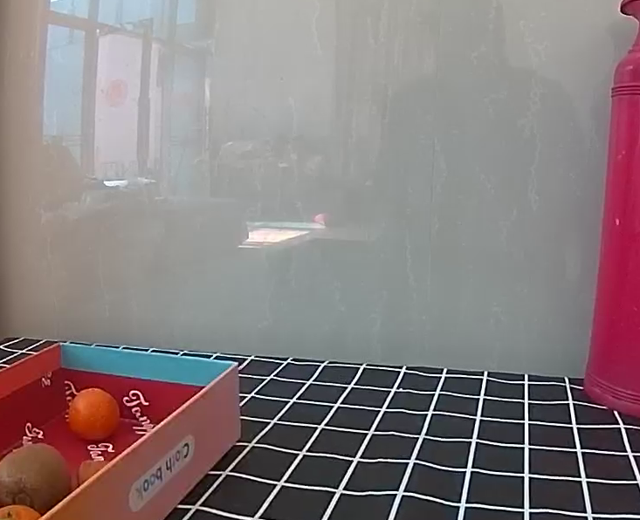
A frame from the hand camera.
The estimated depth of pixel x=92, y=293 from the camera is 77.1 centimeters.
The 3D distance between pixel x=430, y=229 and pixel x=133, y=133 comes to 36.1 centimeters.
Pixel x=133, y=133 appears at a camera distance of 73.0 centimeters.
